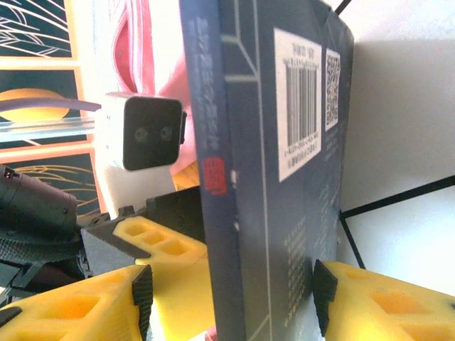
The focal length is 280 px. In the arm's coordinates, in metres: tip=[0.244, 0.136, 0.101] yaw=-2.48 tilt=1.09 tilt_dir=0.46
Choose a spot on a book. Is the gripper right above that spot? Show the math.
Book: at (270, 177)
Where the gripper would land: (401, 217)
Gap right in the picture ≈ 0.025 m, ignoring height (the point only appears left of the landing spot because of the viewpoint)
Gap up in the picture ≈ 0.042 m
Picture right, in the arm's axes = (cos(yaw), sin(yaw)) = (cos(-2.48), sin(-2.48)) = (-0.789, -0.614)
Picture up, in the arm's axes = (-sin(yaw), cos(yaw)) = (0.614, -0.789)
Move = gap right × picture right + gap up × picture up = 0.025 × (-0.789, -0.614) + 0.042 × (0.614, -0.789) = (0.006, -0.048) m
Target = tip + move = (0.244, 0.136) + (0.006, -0.048) = (0.250, 0.088) m
Distance to move = √(0.006² + (-0.048)²) = 0.048 m
Lined up (within 0.02 m)? 0.048 ≥ 0.02, so no
